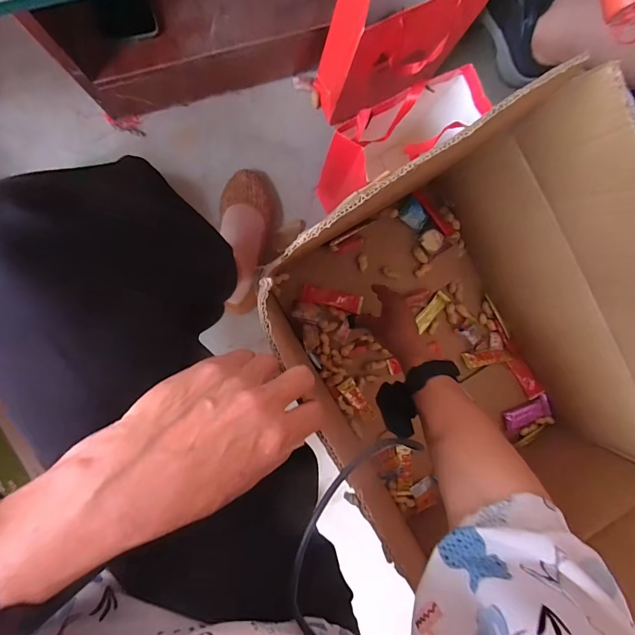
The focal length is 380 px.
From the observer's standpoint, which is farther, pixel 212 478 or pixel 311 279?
pixel 311 279

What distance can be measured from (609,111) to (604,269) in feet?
0.64

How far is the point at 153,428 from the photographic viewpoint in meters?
0.21

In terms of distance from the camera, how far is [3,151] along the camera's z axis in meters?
0.64

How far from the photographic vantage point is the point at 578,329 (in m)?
0.58

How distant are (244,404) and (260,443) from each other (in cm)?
2.3

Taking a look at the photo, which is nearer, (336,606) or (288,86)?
(336,606)

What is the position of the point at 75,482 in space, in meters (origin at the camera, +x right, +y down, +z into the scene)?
(-0.119, 0.081, 0.188)

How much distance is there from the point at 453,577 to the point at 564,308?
498 mm

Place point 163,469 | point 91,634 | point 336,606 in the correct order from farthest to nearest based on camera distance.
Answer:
point 336,606 > point 91,634 > point 163,469

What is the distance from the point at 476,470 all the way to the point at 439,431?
0.06m

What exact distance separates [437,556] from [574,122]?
39.3 centimetres

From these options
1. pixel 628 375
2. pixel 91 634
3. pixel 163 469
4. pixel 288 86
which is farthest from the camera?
pixel 288 86

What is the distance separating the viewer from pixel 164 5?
1.699ft

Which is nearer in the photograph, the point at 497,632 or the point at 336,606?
the point at 497,632

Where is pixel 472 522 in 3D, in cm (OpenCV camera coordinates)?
(12.0, 15.9, 29.5)

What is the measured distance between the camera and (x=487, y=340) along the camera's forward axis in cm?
73.0

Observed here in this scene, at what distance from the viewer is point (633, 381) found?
20.35 inches

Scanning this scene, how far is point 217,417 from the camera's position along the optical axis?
0.21 metres

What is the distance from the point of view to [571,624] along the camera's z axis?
0.19 m

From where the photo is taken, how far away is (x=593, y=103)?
1.069 feet

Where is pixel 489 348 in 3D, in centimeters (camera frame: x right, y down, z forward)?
(33.1, 6.0, 73.2)

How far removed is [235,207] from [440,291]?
40.4cm
